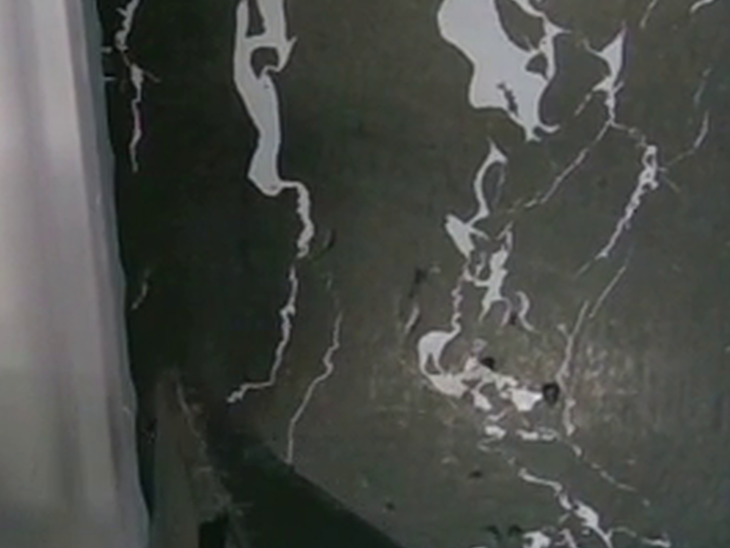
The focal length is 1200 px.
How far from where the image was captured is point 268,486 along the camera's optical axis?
10.4cm

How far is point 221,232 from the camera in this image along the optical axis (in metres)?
0.29

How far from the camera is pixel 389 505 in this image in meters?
0.31

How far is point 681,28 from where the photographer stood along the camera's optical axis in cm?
27.9

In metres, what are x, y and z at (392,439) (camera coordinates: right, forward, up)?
(0.005, 0.302, -0.040)

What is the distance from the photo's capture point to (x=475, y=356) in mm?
297

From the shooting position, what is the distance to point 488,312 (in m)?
0.29

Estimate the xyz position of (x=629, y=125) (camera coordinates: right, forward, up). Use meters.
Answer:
(0.056, 0.284, 0.033)

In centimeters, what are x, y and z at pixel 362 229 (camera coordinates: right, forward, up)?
(-0.2, 28.8, 1.0)

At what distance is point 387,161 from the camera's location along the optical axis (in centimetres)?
28.4

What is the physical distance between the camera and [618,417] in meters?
0.30

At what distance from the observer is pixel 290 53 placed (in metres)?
0.28
